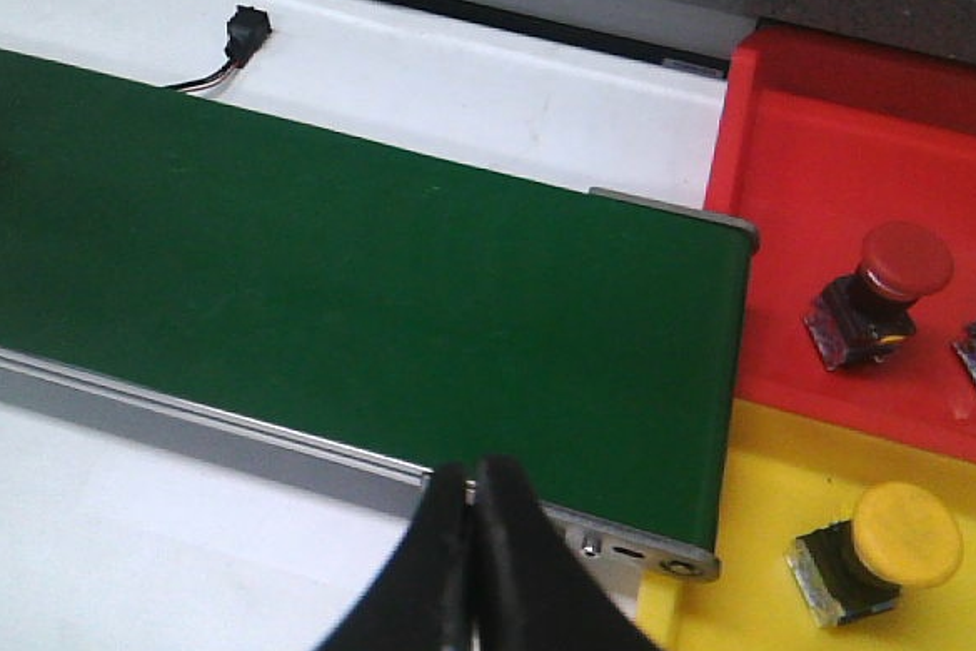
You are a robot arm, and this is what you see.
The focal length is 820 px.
<question>From the camera's perspective, should a hand pushing the yellow button at [906, 536] sideways toward the gripper start on its right or left side?</question>
<answer>right</answer>
<question>If y counts upward from the bottom of the image, does min(y of the red-capped button at [906, 262], y of the yellow button at [906, 536]) equal the y of the red-capped button at [906, 262]?</question>
<answer>no</answer>
<question>After a vertical flip (top swapped with bottom), which half of the image would the red-capped button at [906, 262] be in, right or left?</question>
<answer>right</answer>
<question>With the camera's rightward direction counted as positive, is the sideways correction the gripper needs to line up with the red-capped button at [906, 262] positive or negative?</question>
<answer>positive</answer>
